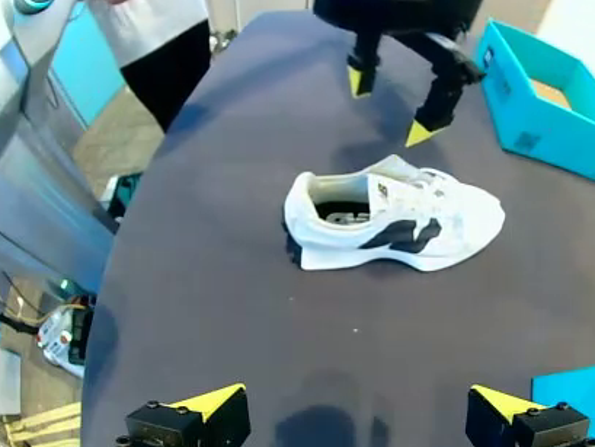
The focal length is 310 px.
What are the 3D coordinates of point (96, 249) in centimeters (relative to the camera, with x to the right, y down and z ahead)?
(-55.6, 4.0, 71.1)

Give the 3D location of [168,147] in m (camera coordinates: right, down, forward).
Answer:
(-0.251, -0.151, 0.543)

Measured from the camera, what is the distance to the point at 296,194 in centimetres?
31.4

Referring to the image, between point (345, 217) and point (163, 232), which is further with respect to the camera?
point (163, 232)

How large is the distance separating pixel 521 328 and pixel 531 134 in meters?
0.347

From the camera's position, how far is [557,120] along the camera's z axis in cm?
36.4

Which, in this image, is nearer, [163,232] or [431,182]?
[431,182]

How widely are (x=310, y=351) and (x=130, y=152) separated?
1.903m

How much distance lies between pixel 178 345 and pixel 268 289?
143mm

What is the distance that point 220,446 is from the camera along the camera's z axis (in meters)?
0.082

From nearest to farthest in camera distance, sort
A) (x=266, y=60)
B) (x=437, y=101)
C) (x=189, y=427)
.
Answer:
(x=189, y=427) → (x=437, y=101) → (x=266, y=60)

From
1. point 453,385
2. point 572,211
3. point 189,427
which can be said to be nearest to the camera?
point 189,427

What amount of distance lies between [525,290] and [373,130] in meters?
0.358

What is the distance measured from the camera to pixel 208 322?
0.367 meters

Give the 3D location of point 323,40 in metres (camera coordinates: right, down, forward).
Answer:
(0.042, -0.487, 0.707)

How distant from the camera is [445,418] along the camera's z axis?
0.892ft

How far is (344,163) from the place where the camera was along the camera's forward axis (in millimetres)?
472

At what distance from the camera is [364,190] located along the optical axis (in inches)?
14.32

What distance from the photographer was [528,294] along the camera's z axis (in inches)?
13.07

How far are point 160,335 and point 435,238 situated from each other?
37.5 cm

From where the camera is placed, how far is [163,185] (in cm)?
49.4

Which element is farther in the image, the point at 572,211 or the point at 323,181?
the point at 572,211

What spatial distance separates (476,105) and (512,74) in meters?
0.122
